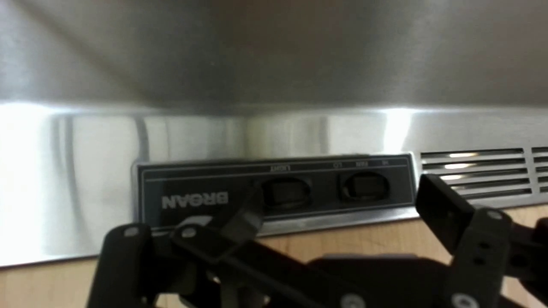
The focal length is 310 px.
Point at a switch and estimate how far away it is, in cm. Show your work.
Location: (286, 191)
Edge pixels: (285, 178), (287, 209)
Apparent span = sqrt((287 - 285)^2 + (209 - 178)^2) = 31 px
Actual span ≈ 1.5 cm
Depth = focal length * actual span / apparent span = 310 * 1.5 / 31 = 15.0 cm
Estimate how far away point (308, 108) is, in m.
0.163
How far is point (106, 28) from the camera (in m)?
0.101
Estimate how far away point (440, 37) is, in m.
0.127
